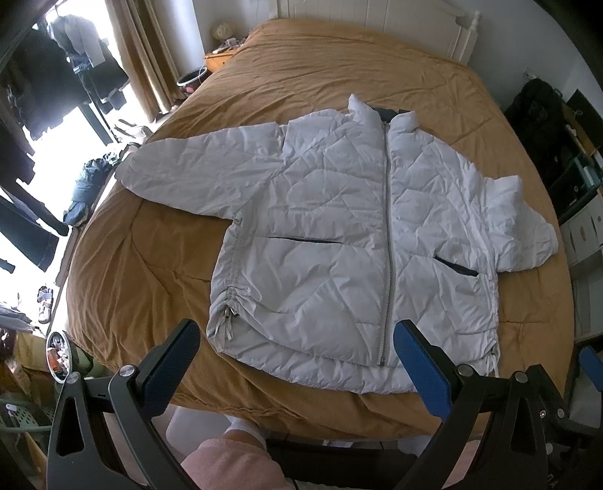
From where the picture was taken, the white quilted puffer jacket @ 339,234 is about 40.0 centimetres away.
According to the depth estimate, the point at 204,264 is 40.7 centimetres from the camera.
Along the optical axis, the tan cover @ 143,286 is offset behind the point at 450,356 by 10.2 centimetres.
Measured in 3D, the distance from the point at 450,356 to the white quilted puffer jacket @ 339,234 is 28.5 centimetres.
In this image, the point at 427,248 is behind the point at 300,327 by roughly 6.8 centimetres.
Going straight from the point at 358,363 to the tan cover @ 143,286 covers 42.0 centimetres.
